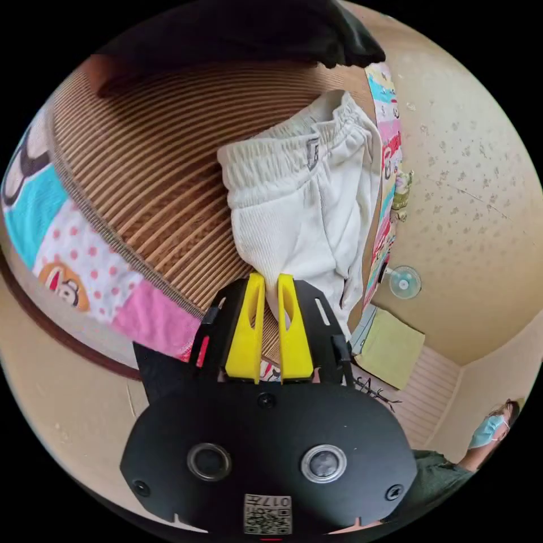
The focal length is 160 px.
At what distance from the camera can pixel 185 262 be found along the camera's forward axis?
14.5 centimetres

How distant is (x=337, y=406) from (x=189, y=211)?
0.169 metres

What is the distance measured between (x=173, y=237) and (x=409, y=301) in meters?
2.286

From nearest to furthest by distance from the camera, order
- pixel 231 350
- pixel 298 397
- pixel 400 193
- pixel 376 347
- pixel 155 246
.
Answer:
pixel 298 397, pixel 231 350, pixel 155 246, pixel 400 193, pixel 376 347

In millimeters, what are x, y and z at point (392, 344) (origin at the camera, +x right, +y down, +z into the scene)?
(1631, 910, 1700)

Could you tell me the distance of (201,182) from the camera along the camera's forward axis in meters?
0.122

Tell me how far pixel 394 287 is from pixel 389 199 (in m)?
0.893

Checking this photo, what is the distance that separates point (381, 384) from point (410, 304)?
118.4 centimetres

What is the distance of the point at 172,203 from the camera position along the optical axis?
4.45 inches

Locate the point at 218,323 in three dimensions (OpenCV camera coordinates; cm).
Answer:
(-2.9, 2.4, 8.1)

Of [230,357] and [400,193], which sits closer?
[230,357]

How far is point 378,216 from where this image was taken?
59.6 centimetres

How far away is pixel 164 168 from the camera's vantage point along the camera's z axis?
0.093 metres

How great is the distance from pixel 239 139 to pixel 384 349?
8.061ft

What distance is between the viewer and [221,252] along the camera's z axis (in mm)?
170

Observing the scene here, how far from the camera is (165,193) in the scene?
0.343 feet

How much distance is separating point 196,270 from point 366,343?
7.498 feet

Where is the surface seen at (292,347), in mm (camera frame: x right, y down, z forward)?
(9, 33, 72)

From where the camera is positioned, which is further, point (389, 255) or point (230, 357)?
point (389, 255)

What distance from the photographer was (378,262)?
101.9 centimetres

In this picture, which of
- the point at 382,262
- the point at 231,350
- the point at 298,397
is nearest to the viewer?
the point at 298,397

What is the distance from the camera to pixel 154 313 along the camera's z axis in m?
0.137
